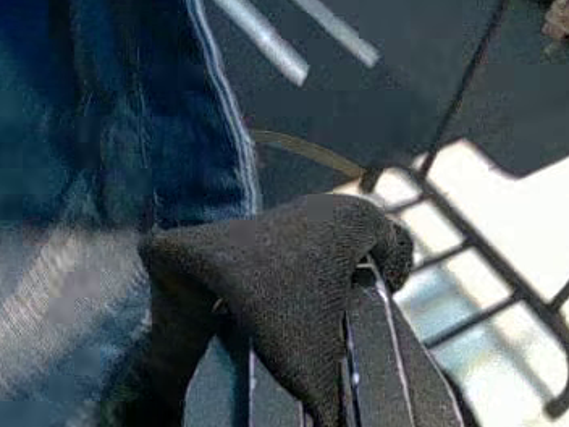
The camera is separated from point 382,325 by 8.3 centimetres.
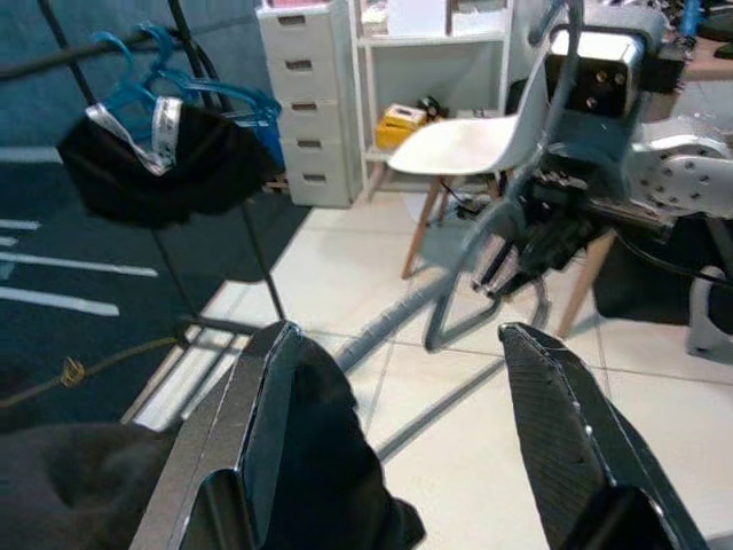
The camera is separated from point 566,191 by 27.1 centimetres.
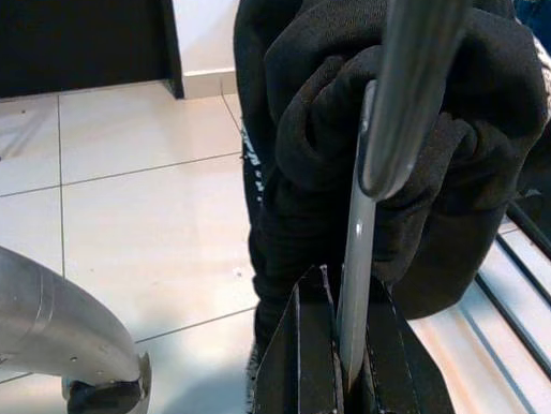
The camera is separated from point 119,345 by 46.8 centimetres.
